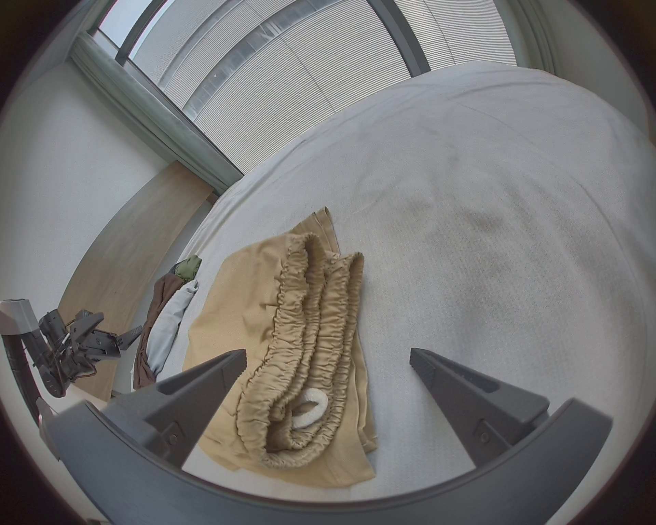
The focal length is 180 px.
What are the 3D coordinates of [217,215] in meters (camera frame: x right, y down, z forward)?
(-0.510, -0.216, 0.732)

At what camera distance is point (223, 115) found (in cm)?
84.1

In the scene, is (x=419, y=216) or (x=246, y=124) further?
(x=246, y=124)

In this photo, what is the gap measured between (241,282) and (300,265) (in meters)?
0.107

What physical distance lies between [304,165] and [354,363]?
437mm

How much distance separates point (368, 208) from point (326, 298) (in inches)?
4.33

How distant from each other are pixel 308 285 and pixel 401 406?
100 mm

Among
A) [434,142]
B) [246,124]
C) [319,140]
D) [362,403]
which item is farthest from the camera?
[246,124]

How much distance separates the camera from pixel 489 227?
0.315ft

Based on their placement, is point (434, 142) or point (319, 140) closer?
point (434, 142)

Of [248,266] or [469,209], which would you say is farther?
[248,266]

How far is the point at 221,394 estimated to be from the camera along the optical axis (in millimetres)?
62

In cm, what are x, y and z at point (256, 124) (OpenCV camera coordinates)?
(-45.5, -88.7, 91.9)

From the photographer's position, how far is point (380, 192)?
0.610 feet

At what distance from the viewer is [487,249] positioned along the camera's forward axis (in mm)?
91

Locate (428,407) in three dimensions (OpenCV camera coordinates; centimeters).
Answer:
(5.5, 7.8, 7.1)

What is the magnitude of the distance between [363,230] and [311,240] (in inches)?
2.37

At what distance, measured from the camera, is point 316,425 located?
3.31 inches

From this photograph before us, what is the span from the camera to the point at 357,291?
0.127m

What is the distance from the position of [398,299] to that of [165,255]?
1199 millimetres

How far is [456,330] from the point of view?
0.083 m

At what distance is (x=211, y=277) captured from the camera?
360 mm

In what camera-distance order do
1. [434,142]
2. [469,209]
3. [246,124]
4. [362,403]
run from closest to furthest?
[362,403]
[469,209]
[434,142]
[246,124]
